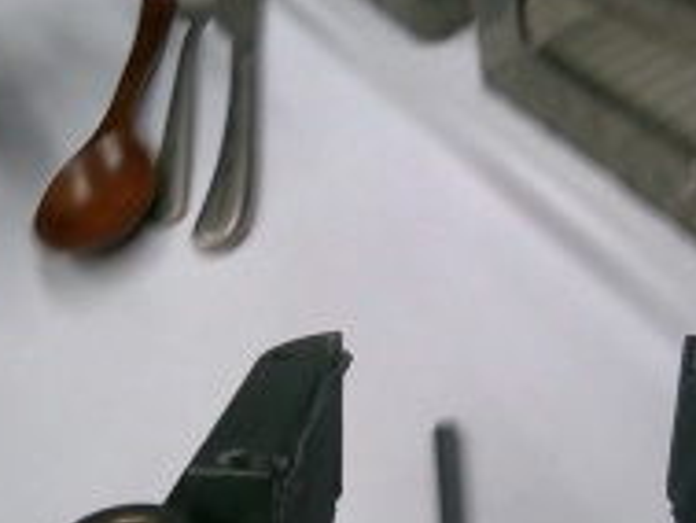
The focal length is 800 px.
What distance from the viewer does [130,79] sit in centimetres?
35.0

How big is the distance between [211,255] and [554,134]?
0.126 meters

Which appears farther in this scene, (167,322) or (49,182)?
(49,182)

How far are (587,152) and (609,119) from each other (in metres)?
0.021

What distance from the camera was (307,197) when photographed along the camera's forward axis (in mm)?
288

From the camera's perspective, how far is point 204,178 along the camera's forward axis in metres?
0.307

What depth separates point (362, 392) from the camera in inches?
8.91

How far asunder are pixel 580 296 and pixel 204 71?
20.0 cm

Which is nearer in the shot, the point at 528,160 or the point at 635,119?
the point at 635,119

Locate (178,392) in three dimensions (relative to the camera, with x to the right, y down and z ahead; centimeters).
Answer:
(-5.0, 3.9, 24.2)

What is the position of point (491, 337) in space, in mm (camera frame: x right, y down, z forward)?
(42, 22, 229)

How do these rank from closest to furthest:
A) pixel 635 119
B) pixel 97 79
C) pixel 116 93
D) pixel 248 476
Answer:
pixel 248 476
pixel 635 119
pixel 116 93
pixel 97 79

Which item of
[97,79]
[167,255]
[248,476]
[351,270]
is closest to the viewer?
[248,476]

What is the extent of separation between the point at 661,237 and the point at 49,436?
0.633 ft

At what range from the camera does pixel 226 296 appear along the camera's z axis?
0.264 m

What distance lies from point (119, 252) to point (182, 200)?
28 millimetres

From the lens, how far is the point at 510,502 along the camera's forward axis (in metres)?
0.193

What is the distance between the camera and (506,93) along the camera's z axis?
295 millimetres

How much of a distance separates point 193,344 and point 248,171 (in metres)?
0.074

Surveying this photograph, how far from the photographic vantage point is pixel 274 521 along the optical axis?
6.7cm

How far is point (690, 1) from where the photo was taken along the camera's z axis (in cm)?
18.9

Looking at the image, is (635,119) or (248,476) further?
(635,119)

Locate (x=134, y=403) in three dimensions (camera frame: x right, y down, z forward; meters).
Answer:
(-0.063, 0.043, 0.243)
